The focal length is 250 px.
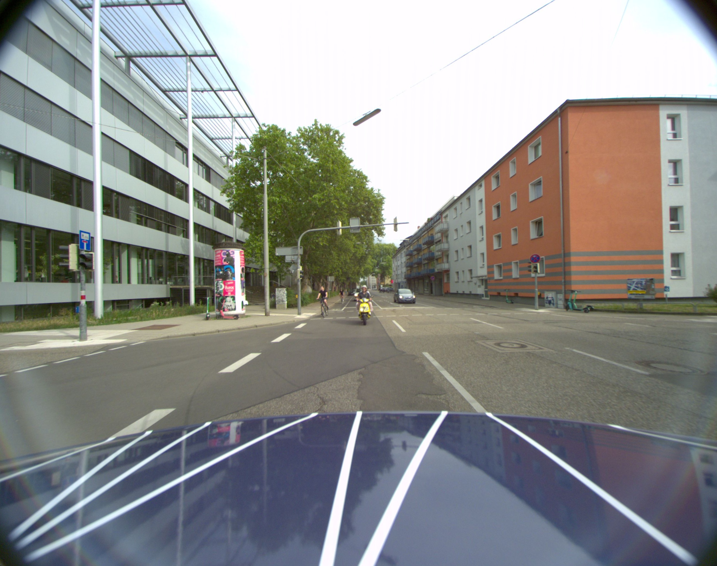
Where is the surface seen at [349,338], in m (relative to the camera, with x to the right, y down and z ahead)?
(-0.35, 1.75, 8.37)

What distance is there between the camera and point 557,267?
628 inches

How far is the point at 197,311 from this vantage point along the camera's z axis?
53.0 ft

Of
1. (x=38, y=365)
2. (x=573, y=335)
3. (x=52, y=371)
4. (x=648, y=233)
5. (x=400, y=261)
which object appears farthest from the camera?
(x=400, y=261)

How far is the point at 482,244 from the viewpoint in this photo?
2578 cm

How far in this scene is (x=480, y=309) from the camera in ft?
65.4

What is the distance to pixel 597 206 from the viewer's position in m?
14.9

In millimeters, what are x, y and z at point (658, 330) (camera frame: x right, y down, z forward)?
(11362, 1685, 9591)

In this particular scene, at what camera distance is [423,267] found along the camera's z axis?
49.6m

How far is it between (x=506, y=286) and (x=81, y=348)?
83.4ft

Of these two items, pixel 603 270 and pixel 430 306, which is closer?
pixel 603 270

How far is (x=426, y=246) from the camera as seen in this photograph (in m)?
45.3

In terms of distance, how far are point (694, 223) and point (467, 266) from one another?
1607cm

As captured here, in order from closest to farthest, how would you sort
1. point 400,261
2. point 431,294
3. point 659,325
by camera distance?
point 659,325 < point 431,294 < point 400,261

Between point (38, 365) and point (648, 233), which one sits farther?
point (648, 233)

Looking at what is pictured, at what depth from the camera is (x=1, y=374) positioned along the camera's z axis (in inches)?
219

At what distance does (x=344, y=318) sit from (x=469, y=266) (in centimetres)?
2007

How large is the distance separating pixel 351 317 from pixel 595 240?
15128 mm

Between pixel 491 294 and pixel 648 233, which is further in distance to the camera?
pixel 491 294

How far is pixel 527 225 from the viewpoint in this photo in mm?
18813

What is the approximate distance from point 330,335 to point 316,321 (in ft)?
15.1

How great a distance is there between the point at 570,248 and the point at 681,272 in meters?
6.85

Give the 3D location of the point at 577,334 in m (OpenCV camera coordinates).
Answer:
(7.65, 1.70, 8.83)
